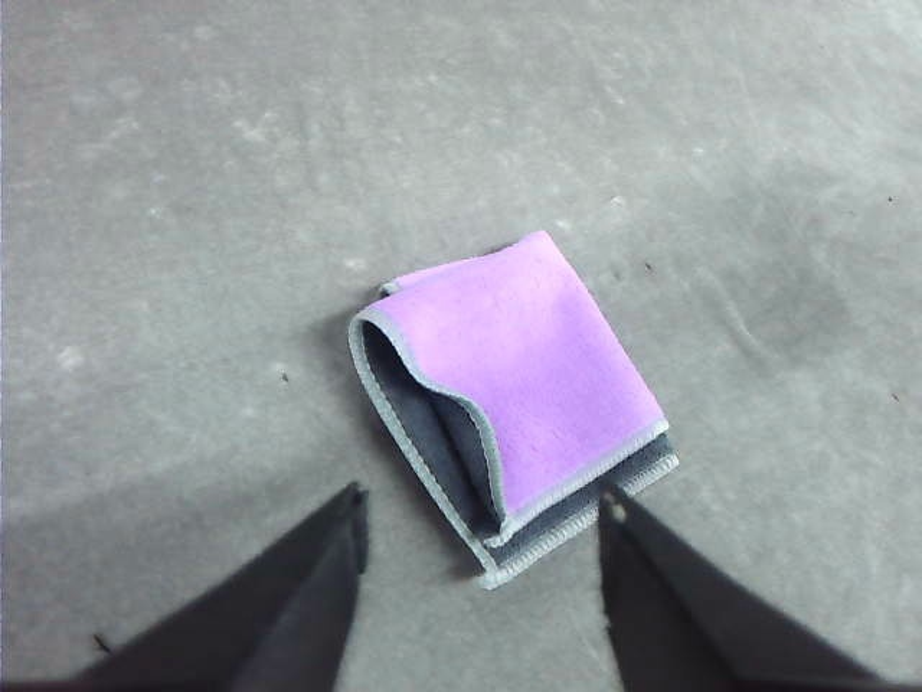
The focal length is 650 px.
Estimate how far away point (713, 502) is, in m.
0.320
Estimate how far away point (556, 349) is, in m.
0.295
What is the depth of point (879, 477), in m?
0.363
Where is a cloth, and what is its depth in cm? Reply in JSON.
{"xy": [513, 391], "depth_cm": 27.8}
